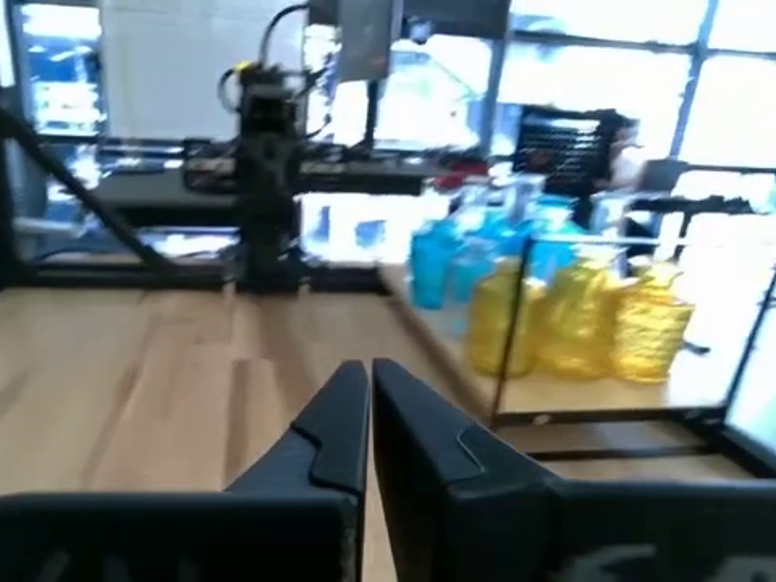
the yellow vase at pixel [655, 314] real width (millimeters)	55
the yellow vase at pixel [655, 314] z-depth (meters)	0.439
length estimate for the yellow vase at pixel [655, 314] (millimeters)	104
